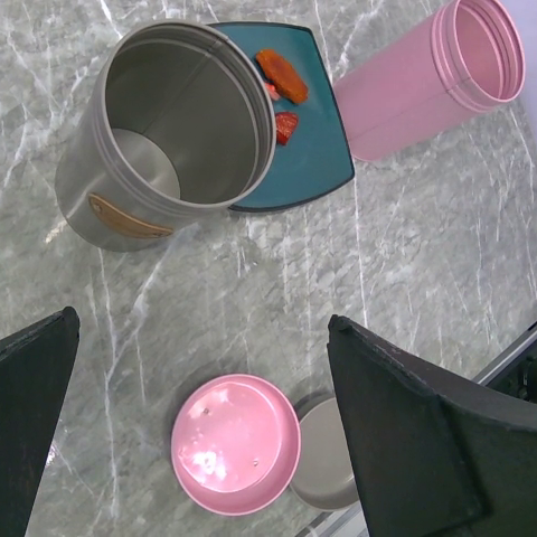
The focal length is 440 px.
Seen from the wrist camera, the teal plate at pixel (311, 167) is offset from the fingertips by 98mm to the right.
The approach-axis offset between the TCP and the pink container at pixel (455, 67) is 302mm.
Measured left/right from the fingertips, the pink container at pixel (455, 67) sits 210mm to the right.
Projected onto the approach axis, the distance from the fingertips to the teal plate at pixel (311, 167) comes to 291mm.
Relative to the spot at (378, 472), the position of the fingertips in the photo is higher.
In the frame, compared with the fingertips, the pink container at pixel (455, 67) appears higher.
